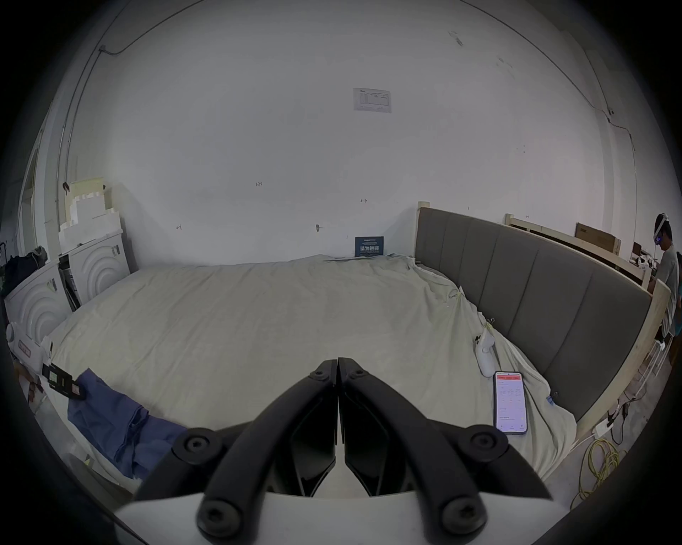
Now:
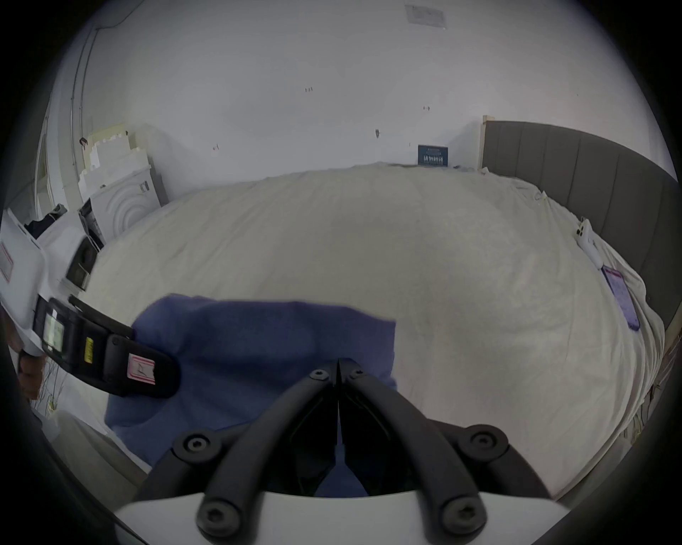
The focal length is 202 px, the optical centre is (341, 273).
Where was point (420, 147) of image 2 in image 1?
[357, 238]
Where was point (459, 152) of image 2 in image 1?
[395, 240]
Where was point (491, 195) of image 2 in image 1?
[395, 308]
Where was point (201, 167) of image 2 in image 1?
[166, 242]
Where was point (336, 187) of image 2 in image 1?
[265, 304]
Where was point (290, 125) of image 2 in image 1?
[241, 217]
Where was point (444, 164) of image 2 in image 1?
[380, 253]
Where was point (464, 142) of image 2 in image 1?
[399, 230]
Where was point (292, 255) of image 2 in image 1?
[220, 383]
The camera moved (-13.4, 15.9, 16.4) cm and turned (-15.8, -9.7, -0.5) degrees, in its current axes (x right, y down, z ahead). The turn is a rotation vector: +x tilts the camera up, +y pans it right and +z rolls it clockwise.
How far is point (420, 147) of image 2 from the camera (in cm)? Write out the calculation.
Match in image 1: (357, 238)
Lens distortion: too large to triangulate
Estimated depth: about 89.6 cm
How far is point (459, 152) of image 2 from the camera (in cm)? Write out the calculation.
Match in image 1: (395, 240)
Lens distortion: too large to triangulate
Estimated depth: about 86.8 cm
